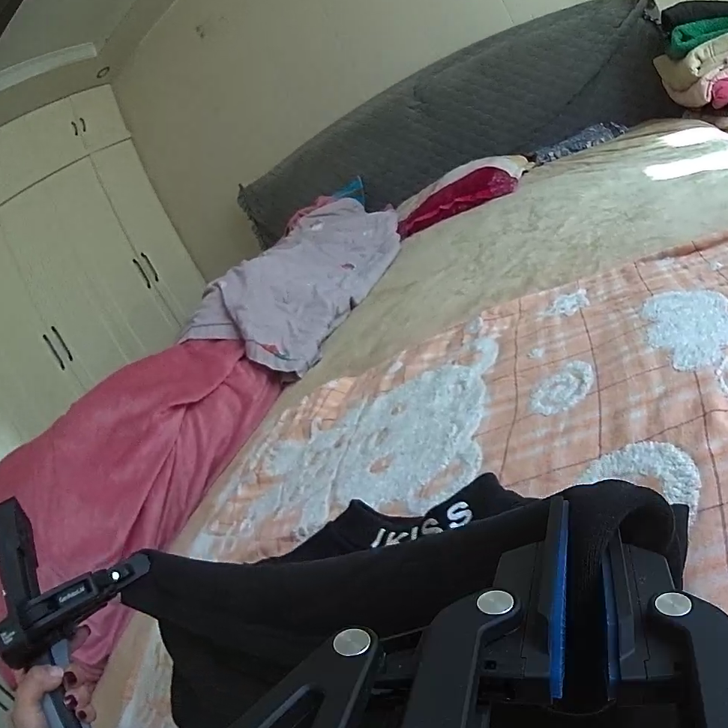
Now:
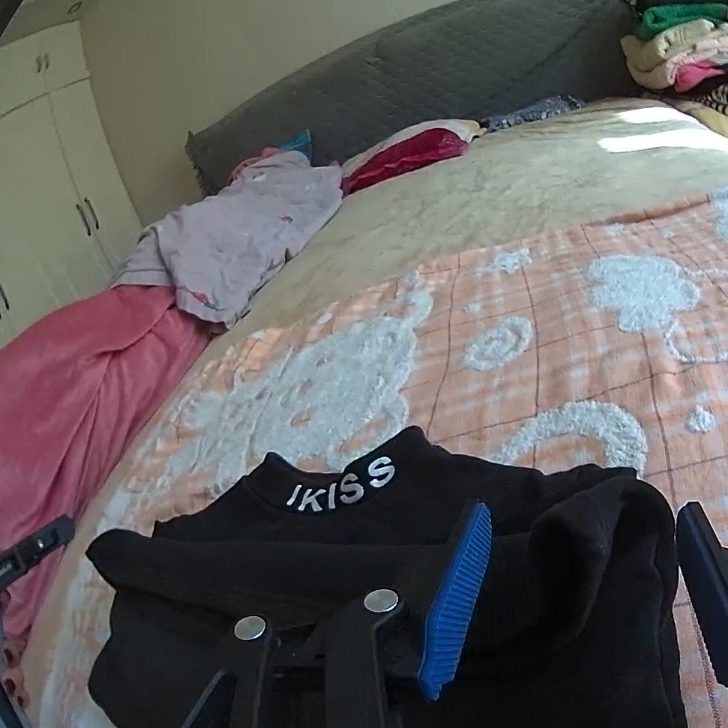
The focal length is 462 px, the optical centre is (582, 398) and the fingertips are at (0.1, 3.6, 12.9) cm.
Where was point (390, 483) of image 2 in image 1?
[468, 526]
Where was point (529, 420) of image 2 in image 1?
[594, 462]
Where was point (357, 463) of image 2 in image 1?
[437, 508]
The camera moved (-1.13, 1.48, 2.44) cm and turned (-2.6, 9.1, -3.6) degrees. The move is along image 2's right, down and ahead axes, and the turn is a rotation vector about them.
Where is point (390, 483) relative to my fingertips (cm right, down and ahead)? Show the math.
Match in image 1: (468, 526)
Lens distortion: large, but it has little effect on this depth
Corrected for the turn = (468, 526) rotated by (2.6, -9.1, 3.6) degrees = (380, 500)
Parallax in y = 500 - 483 = 17 px
Pixels from centre = 500 - 398 = 102 px
Depth = (focal length * move down - pixels from centre * move ahead) / parallax = (462 * 1.48 - 102 * 2.44) / 17 = (683.76 - 248.88) / 17 = 434.88 / 17 = 25.6 cm
Right of the camera: about -11.4 cm
Down from the camera: about 5.1 cm
Offset = (right, down, depth) - fingertips = (-11.4, 5.1, 25.6) - (0.1, 3.6, 12.9) = (-11.5, 1.5, 12.7) cm
Is that point where the fingertips would close? no
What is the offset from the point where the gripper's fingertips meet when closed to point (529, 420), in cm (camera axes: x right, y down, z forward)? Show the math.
Match in image 1: (594, 462)
Lens distortion: small
Corrected for the turn = (594, 462) rotated by (2.6, -9.1, 3.6) degrees = (517, 440)
Parallax in y = 440 - 420 = 20 px
Pixels from centre = 440 - 398 = 42 px
Depth = (focal length * move down - pixels from centre * move ahead) / parallax = (462 * 1.48 - 42 * 2.44) / 20 = (683.76 - 102.48) / 20 = 581.28 / 20 = 29.1 cm
Right of the camera = (x - centre x) * depth / focal length = (529 - 582) * 29.1 / 462 = -3.3 cm
Down from the camera = (y - centre y) * depth / focal length = (420 - 398) * 29.1 / 462 = 1.4 cm
Offset = (right, down, depth) - fingertips = (-3.3, 1.4, 29.1) - (0.1, 3.6, 12.9) = (-3.4, -2.2, 16.2) cm
Is that point where the fingertips would close? no
